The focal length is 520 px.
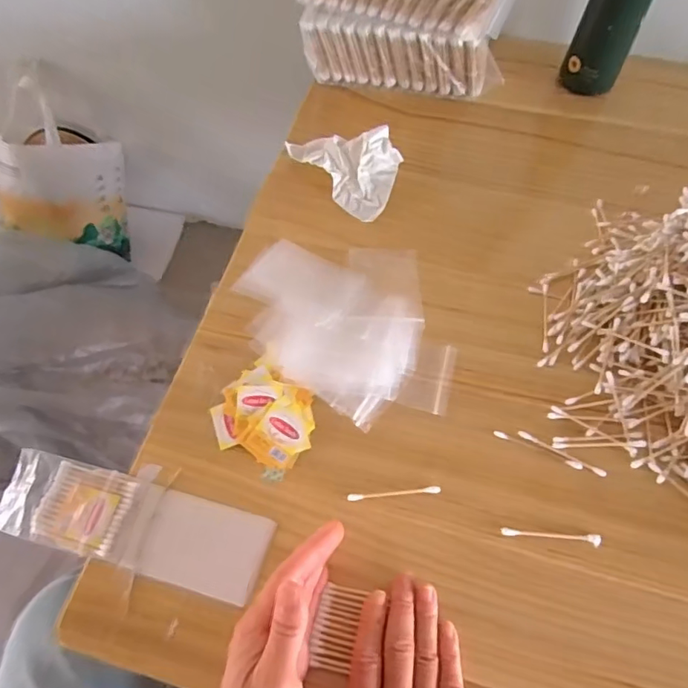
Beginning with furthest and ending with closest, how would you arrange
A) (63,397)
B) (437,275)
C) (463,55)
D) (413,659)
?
1. (63,397)
2. (463,55)
3. (437,275)
4. (413,659)

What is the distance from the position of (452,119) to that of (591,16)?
17.9 cm

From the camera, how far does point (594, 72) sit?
2.050 ft

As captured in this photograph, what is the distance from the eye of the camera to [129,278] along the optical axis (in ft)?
4.13

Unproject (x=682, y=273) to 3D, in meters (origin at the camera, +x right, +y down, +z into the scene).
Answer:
(0.300, -0.062, 0.464)

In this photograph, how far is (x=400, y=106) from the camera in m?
0.68

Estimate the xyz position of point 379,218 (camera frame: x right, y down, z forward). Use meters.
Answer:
(0.039, -0.138, 0.580)

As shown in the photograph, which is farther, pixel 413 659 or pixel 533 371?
pixel 533 371

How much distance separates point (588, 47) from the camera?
612 millimetres

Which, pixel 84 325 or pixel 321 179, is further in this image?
pixel 84 325

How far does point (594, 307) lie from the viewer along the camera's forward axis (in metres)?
0.49

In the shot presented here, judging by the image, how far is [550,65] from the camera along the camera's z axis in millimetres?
677

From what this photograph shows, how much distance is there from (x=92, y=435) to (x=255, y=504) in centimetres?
74.7

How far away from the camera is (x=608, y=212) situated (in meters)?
0.57

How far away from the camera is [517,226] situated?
1.898 feet

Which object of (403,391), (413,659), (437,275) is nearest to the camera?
(413,659)

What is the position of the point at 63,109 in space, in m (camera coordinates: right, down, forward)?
(-0.633, -0.529, 1.185)

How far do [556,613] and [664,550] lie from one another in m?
0.10

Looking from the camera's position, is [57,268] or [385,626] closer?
[385,626]

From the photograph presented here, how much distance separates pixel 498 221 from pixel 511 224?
0.55 inches

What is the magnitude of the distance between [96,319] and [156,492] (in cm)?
86.2

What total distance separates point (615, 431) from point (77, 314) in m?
1.08

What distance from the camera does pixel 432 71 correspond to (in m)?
0.64
